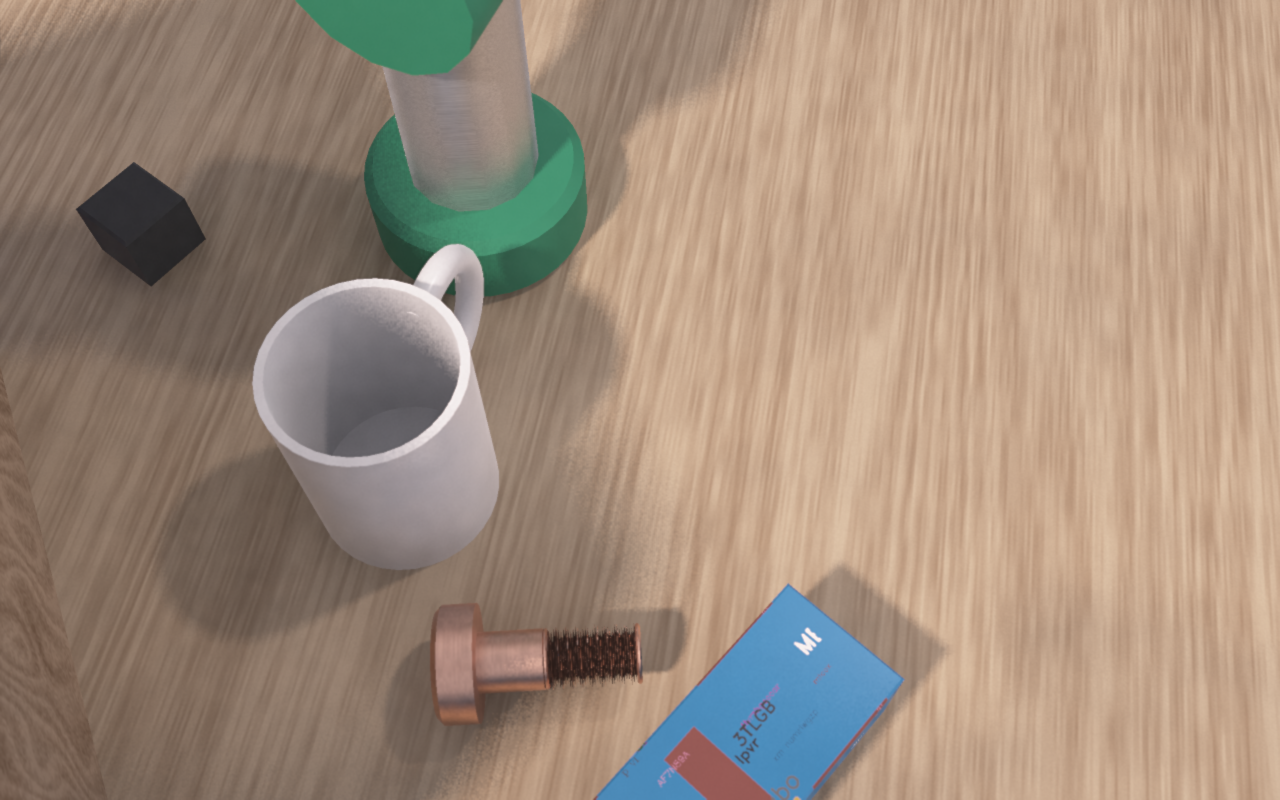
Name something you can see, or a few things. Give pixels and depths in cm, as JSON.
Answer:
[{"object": "cube", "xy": [142, 223], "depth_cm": 46.8}]

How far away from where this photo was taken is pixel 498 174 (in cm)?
44.9

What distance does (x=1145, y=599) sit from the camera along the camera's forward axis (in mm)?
426

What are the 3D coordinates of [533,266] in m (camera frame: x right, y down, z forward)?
(-0.041, -0.051, 0.475)

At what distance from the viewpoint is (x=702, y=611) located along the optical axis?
0.42 m

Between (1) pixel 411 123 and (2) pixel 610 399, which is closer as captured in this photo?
(1) pixel 411 123

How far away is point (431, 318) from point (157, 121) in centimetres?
21.5

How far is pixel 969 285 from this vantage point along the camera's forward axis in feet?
1.60

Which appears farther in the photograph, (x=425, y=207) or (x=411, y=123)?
(x=425, y=207)

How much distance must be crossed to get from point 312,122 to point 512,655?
0.860ft

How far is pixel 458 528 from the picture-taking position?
421mm

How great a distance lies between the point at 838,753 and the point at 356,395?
0.672 feet

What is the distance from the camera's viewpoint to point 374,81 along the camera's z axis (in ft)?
1.77

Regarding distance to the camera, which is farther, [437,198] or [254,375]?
[437,198]

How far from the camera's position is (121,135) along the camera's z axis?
526mm

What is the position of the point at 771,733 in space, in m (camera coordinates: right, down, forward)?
(0.039, 0.098, 0.366)

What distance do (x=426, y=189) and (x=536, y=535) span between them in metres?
0.13

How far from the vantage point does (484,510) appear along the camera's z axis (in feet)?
1.42
